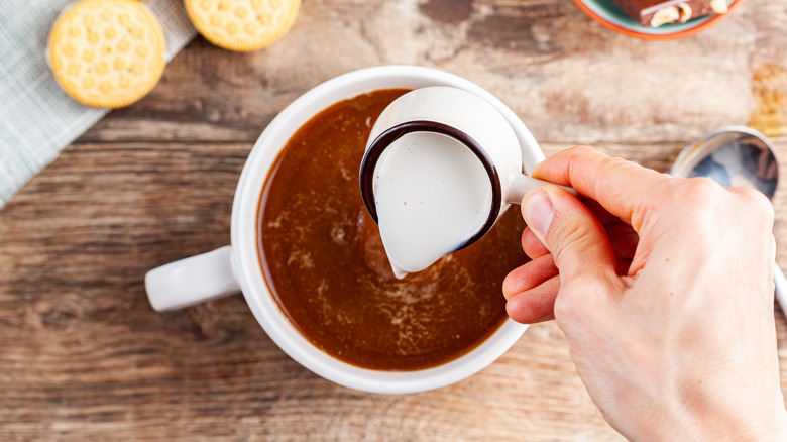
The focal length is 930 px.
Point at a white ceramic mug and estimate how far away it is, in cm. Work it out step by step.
Pixel: (245, 244)
Edge pixels: (257, 320), (454, 75)
Apparent size = sqrt((454 - 257)^2 + (320 - 75)^2) = 314 px
True size ≈ 11.2 cm
Distance = focal length * true size / apparent size = 930 * 11.2 / 314 = 33.2 cm
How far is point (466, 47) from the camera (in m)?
0.390
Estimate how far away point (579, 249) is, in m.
0.280
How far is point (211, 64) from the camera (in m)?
0.389
